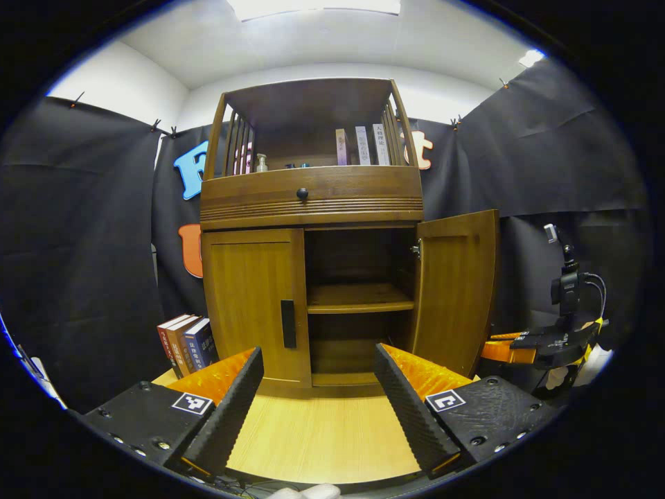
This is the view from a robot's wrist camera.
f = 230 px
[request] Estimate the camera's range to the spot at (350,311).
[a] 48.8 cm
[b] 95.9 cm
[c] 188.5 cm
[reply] a
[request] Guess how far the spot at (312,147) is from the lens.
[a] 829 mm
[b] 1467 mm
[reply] a
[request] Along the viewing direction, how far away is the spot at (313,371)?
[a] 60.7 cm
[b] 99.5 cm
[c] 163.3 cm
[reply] a
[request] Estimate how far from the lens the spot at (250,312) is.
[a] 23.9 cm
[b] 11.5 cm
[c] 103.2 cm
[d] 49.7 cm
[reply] d
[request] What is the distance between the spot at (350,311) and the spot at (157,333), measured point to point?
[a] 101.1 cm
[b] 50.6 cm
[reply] a
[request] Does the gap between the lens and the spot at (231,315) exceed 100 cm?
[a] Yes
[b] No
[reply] b
